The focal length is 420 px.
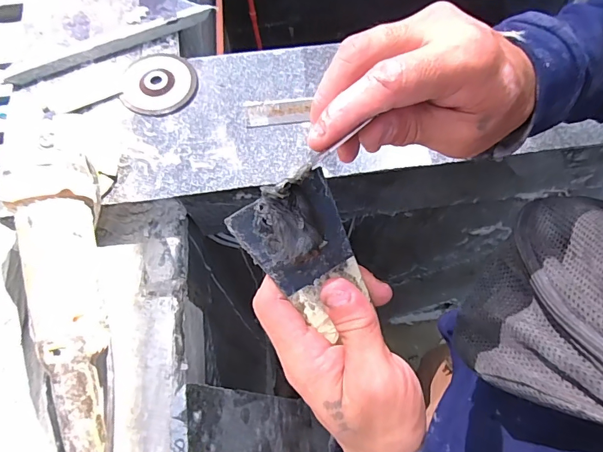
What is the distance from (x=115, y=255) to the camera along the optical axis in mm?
504

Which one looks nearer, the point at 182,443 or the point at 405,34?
the point at 405,34

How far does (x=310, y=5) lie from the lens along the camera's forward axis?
6.157 ft

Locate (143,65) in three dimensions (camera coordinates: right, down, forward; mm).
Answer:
(-204, -207, 561)

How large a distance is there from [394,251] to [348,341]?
2.169ft

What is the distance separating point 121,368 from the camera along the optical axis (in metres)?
0.446

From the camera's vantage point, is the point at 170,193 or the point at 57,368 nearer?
the point at 57,368

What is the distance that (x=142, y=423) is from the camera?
42.7cm

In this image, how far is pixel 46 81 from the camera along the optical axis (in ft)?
1.807

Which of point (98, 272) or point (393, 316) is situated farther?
point (393, 316)

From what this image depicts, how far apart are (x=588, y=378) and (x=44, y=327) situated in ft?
1.345

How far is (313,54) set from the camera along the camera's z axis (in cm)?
57.6

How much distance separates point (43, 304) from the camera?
0.381 meters

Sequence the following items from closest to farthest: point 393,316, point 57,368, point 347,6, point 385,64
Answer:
point 385,64, point 57,368, point 393,316, point 347,6

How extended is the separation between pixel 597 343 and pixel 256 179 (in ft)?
1.203

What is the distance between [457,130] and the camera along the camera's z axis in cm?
21.4

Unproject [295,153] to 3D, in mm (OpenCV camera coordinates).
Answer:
(-7, -86, 510)

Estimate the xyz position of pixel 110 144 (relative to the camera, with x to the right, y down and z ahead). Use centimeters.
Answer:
(-22.5, -9.6, 51.1)

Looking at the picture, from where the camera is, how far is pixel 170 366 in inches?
17.67

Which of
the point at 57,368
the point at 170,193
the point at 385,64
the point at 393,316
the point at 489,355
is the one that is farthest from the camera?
the point at 393,316

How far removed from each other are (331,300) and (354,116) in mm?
95

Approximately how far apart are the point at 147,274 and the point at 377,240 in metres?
0.422

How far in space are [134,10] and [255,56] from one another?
17.3 cm
